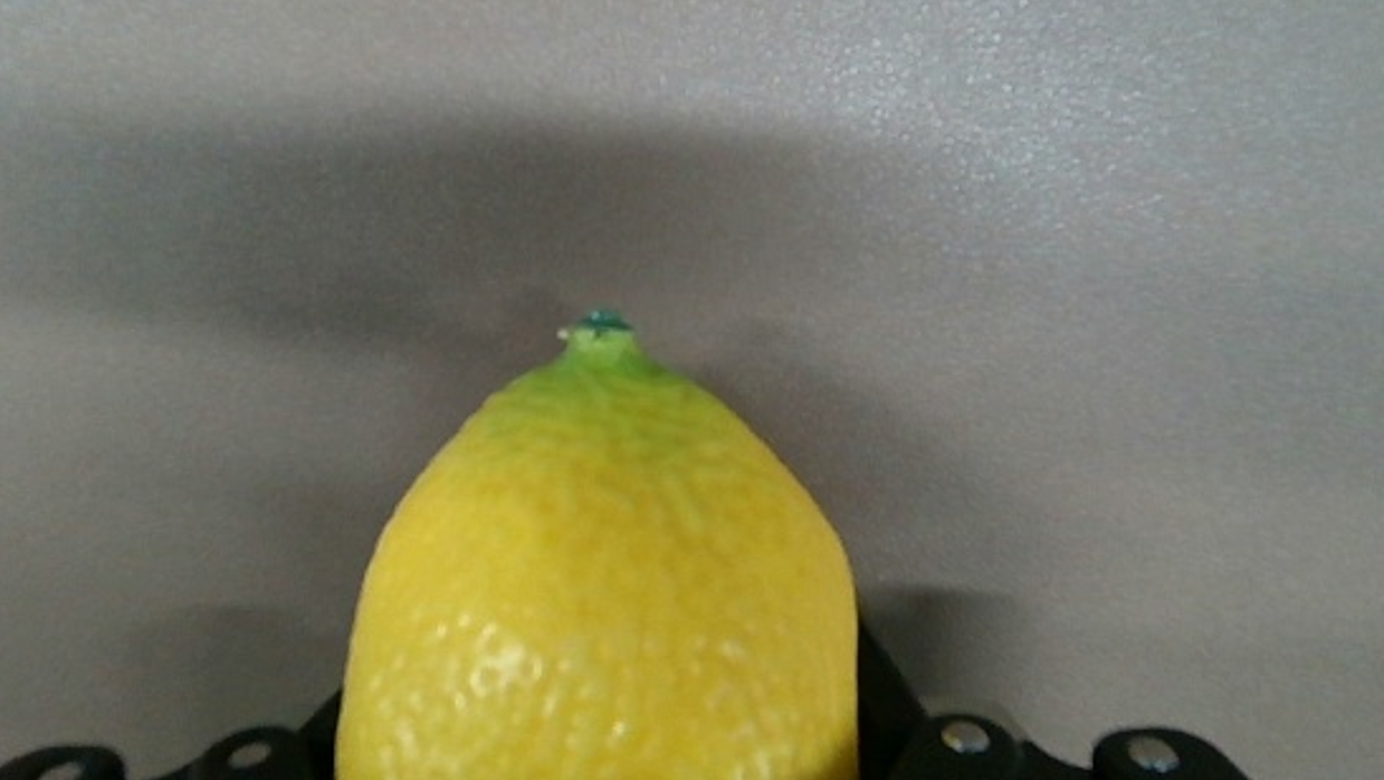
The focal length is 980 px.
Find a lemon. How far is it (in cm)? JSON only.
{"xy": [600, 677], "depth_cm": 8.8}
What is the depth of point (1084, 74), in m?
0.139
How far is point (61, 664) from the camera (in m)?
0.154
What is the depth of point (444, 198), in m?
0.143
